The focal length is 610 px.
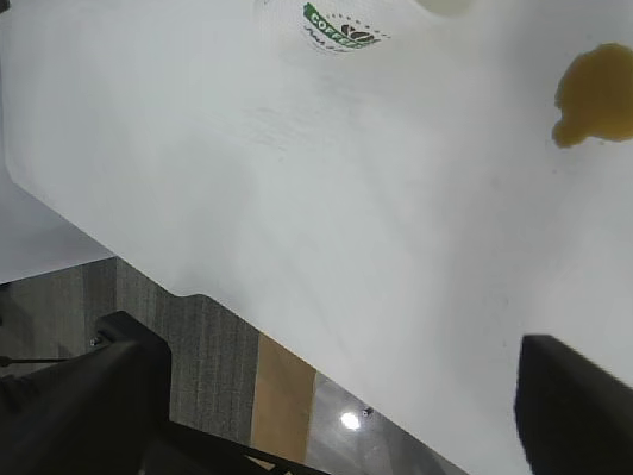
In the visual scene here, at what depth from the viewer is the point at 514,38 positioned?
1.043 feet

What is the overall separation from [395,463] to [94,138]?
18.46 inches

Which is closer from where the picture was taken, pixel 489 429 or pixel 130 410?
pixel 130 410

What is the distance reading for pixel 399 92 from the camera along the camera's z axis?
36.6 centimetres

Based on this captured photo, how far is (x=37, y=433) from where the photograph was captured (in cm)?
8.5

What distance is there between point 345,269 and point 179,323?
1.63 m

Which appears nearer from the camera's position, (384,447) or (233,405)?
(384,447)

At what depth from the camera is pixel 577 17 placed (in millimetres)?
297

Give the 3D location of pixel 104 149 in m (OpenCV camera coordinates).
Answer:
(-0.198, -0.082, 0.572)

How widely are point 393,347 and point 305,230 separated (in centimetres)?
10.1

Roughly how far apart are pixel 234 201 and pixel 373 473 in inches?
15.96

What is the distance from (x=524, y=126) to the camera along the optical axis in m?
0.32

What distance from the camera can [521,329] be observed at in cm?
34.3

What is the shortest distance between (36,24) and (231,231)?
12.78 inches

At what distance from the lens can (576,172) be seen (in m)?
0.31

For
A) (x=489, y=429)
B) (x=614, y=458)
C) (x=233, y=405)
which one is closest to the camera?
(x=614, y=458)

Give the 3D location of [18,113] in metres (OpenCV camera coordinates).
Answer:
(-0.321, -0.134, 0.663)

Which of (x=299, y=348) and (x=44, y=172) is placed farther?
(x=44, y=172)

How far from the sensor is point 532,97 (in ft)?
1.04

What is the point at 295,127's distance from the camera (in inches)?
16.59

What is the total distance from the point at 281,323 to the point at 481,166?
0.655ft

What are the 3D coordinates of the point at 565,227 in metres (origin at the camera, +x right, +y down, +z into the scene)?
(0.129, -0.005, 0.318)

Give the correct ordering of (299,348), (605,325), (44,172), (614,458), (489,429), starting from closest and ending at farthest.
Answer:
(614,458) → (605,325) → (489,429) → (299,348) → (44,172)
